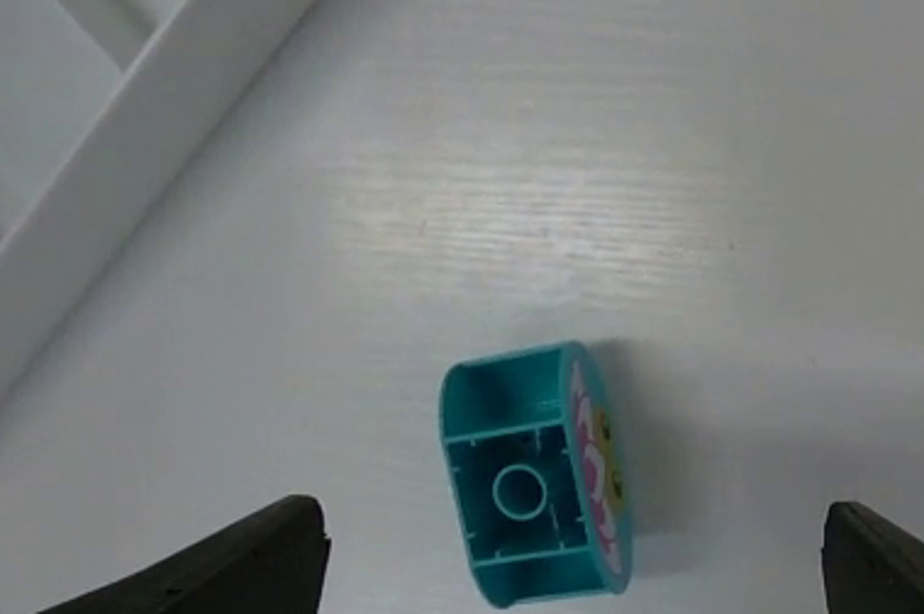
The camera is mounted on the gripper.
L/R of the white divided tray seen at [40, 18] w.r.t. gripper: left
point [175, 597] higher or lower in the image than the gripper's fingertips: lower
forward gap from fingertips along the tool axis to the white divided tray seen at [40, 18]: 0.18 m
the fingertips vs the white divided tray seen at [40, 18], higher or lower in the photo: lower
